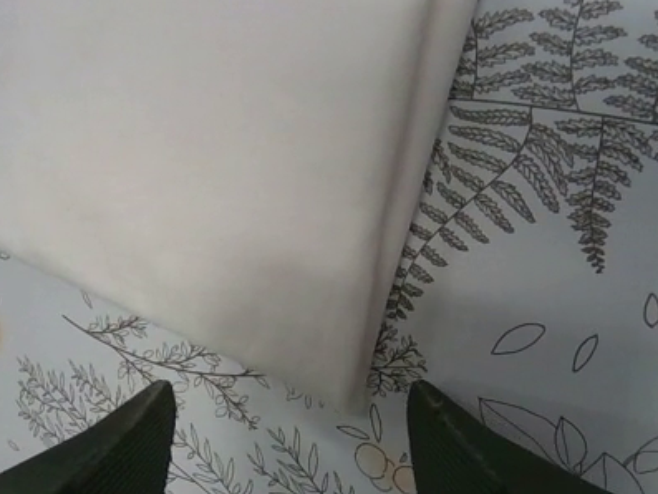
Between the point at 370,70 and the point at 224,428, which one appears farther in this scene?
the point at 224,428

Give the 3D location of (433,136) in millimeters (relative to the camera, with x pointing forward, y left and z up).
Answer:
(141, -22, 23)

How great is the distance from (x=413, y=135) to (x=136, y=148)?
72mm

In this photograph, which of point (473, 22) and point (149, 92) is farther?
point (149, 92)

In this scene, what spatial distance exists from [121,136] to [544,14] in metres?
0.103

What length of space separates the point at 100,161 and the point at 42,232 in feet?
0.104

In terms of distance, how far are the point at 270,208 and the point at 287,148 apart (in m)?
0.014

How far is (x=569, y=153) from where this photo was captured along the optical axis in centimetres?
12.9

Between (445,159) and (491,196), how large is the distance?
12 millimetres

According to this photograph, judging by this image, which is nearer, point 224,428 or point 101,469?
point 101,469

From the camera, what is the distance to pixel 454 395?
147mm

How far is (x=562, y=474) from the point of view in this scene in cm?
9.1

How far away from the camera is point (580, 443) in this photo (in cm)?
13.5

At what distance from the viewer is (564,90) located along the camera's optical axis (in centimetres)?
12.8

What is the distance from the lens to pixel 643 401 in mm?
129

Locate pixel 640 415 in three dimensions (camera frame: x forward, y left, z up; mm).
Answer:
(129, -62, -34)

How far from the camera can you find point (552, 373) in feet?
0.447

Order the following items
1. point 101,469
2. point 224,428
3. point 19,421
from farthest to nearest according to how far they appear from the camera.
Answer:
point 19,421, point 224,428, point 101,469

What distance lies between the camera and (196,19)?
155 millimetres

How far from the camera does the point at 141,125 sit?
0.166 metres

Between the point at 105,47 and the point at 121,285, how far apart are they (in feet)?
0.203

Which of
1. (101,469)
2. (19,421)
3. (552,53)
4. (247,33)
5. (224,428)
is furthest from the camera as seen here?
(19,421)

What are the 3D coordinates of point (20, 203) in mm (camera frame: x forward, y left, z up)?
(188, 91, 13)
